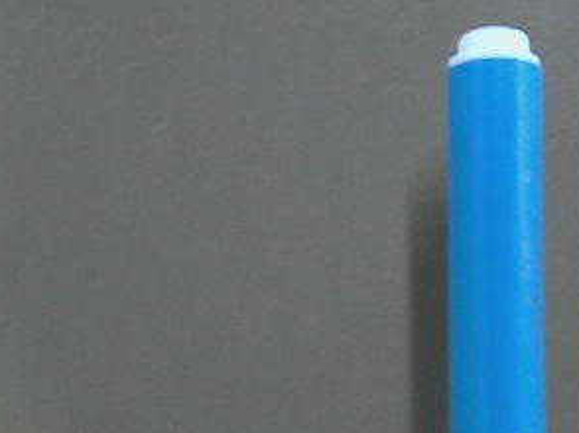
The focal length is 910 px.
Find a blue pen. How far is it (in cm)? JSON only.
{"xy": [495, 71], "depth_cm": 14.2}
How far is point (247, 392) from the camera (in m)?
0.189
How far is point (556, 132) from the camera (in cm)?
19.2
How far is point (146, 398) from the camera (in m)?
0.189
